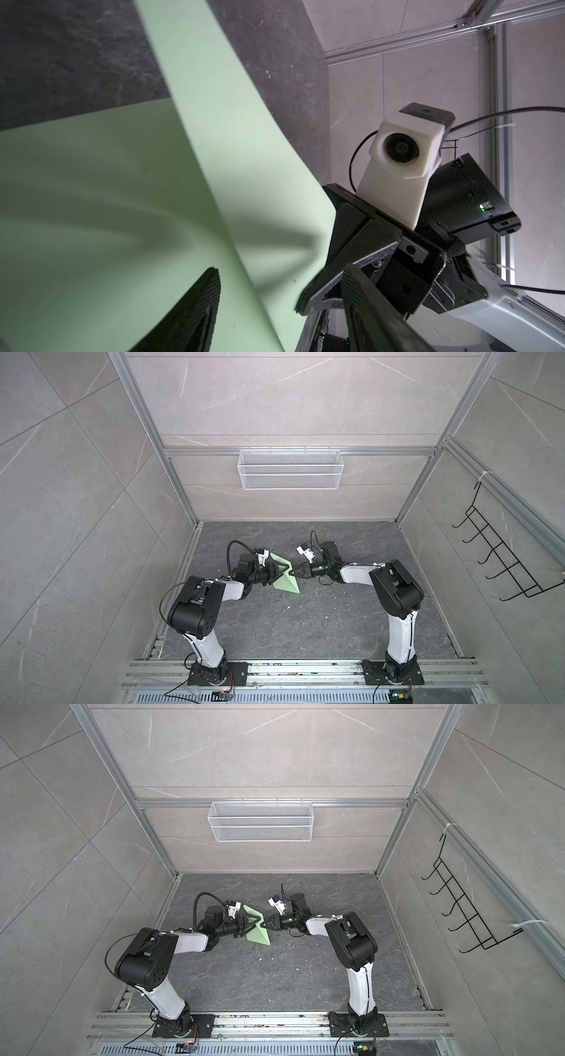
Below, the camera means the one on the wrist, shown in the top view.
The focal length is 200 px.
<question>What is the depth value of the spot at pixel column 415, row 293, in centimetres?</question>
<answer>14.4 cm from the camera.</answer>
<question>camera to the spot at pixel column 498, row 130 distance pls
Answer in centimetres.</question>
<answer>54.5 cm.</answer>
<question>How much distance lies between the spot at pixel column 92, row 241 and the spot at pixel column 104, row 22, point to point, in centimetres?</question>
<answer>approx 10.6 cm</answer>
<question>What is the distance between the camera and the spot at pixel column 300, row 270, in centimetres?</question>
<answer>That's 10.3 cm.</answer>
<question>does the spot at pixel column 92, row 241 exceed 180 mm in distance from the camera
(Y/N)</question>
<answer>N</answer>
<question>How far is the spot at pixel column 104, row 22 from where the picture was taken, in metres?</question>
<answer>The spot at pixel column 104, row 22 sits about 0.105 m away.</answer>
